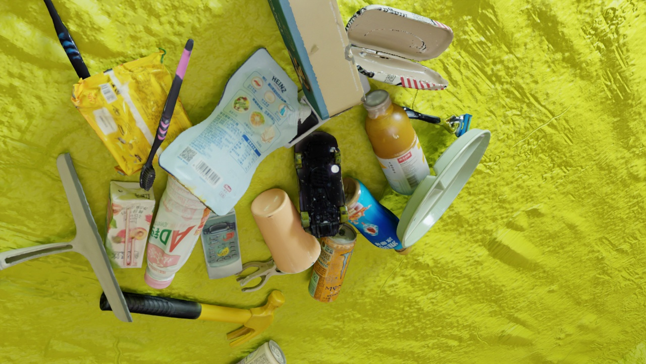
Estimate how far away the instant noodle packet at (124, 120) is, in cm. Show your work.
Edges: (99, 73), (137, 172)
Real size parallel to the image plane ≈ 12.2 cm
Size in pixels = √((137 - 99)² + (172 - 73)²) = 106 px
Focal length ≈ 460 px
Depth = focal length · real size / size in pixels = 460 · 12.2 / 106 = 52.9 cm
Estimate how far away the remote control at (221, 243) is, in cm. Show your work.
Edges: (213, 213), (222, 278)
Real size parallel to the image plane ≈ 10.0 cm
Size in pixels = √((222 - 213)² + (278 - 213)²) = 66 px
Depth = focal length · real size / size in pixels = 460 · 10.0 / 66 = 69.7 cm
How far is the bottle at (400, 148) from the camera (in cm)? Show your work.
Edges: (368, 92), (414, 190)
Real size parallel to the image plane ≈ 16.3 cm
Size in pixels = √((414 - 368)² + (190 - 92)²) = 108 px
Depth = focal length · real size / size in pixels = 460 · 16.3 / 108 = 69.4 cm
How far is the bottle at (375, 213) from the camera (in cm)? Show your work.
Edges: (343, 182), (410, 249)
Real size parallel to the image plane ≈ 16.2 cm
Size in pixels = √((410 - 343)² + (249 - 182)²) = 95 px
Depth = focal length · real size / size in pixels = 460 · 16.2 / 95 = 78.4 cm
